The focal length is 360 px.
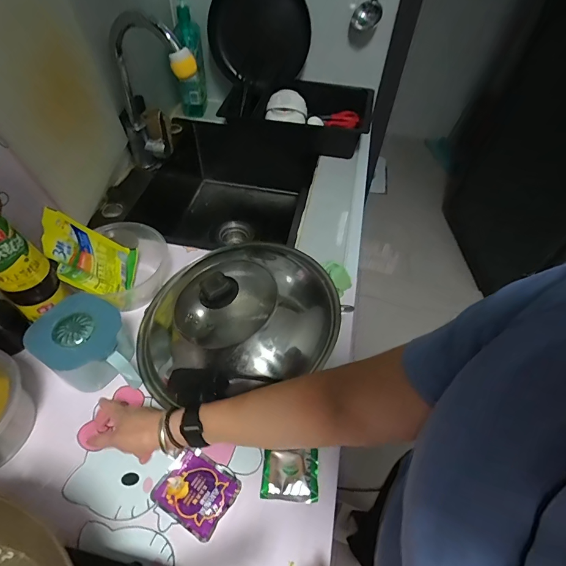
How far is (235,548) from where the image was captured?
0.415 meters

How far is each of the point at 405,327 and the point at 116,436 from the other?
2.991 ft

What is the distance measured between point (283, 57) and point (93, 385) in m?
0.847

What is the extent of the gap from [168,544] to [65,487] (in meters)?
0.152

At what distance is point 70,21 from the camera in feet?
1.942

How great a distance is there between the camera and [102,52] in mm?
671

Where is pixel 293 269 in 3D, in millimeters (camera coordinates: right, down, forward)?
(17, -22, 596)

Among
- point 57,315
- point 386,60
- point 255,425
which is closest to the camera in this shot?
point 255,425

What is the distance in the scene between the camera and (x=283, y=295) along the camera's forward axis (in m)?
0.616

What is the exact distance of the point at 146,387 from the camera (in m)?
0.525

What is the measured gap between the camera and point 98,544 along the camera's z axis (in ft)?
1.341

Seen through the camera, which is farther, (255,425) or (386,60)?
(386,60)

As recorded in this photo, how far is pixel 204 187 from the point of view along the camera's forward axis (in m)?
1.093

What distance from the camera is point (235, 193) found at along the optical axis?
3.609ft

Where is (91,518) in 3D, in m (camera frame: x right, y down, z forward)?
(-0.232, 0.284, 0.425)

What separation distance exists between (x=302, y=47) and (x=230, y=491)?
0.927m

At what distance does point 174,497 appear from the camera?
43.9cm

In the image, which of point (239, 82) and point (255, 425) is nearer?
point (255, 425)

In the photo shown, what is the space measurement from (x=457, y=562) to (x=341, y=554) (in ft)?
3.284

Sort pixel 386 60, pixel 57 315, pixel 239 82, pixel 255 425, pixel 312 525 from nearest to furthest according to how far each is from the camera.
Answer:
pixel 255 425, pixel 312 525, pixel 57 315, pixel 386 60, pixel 239 82

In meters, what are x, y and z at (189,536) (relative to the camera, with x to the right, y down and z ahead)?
(-0.110, 0.299, 0.418)

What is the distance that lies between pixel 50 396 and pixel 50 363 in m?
0.082

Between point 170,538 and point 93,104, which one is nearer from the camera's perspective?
point 170,538
